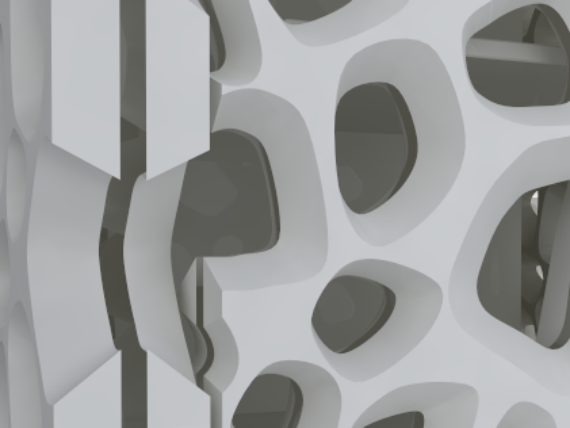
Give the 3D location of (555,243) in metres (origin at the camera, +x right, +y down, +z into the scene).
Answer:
(0.28, 0.03, 1.21)

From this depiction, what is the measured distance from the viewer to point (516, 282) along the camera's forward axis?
214 centimetres

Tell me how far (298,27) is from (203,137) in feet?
0.48

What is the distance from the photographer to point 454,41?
105 cm

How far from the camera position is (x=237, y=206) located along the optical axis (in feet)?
6.43

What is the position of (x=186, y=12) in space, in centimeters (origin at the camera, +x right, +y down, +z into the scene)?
(-8, -16, 96)

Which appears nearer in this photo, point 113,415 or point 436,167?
point 113,415

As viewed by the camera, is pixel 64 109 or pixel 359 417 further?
pixel 359 417

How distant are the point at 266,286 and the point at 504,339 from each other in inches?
9.8

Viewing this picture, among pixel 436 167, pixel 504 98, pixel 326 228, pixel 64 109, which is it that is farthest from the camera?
pixel 504 98

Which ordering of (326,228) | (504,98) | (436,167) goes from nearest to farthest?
1. (326,228)
2. (436,167)
3. (504,98)

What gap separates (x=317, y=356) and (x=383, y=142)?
109 cm

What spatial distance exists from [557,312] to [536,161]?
0.57ft

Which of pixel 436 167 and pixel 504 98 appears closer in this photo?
pixel 436 167

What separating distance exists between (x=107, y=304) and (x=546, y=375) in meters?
0.42

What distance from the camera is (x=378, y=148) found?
2050 mm

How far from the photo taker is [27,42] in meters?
1.11

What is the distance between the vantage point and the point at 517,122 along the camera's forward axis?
107 cm

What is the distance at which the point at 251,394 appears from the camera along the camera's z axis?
1956 millimetres

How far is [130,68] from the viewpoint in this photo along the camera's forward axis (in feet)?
3.31

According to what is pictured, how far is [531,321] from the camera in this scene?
245 cm

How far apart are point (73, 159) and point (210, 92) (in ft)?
0.40

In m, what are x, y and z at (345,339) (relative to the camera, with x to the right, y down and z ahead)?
(0.10, 0.21, 2.02)
